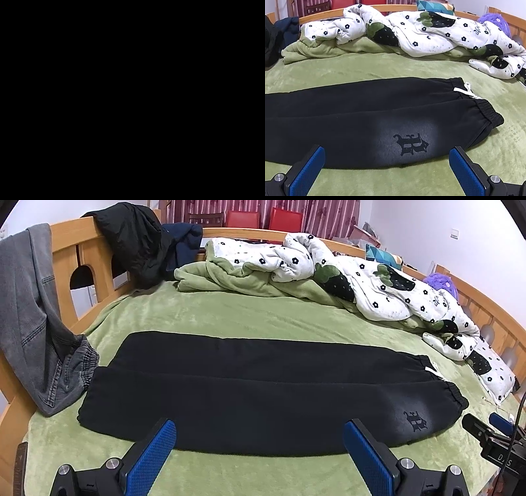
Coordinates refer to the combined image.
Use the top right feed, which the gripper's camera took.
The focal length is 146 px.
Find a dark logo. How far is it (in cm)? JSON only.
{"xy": [410, 141], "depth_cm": 30.3}
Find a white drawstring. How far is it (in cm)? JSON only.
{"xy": [467, 91], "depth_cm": 41.6}
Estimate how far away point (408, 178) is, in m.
0.258
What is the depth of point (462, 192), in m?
0.221
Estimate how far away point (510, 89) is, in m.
0.498
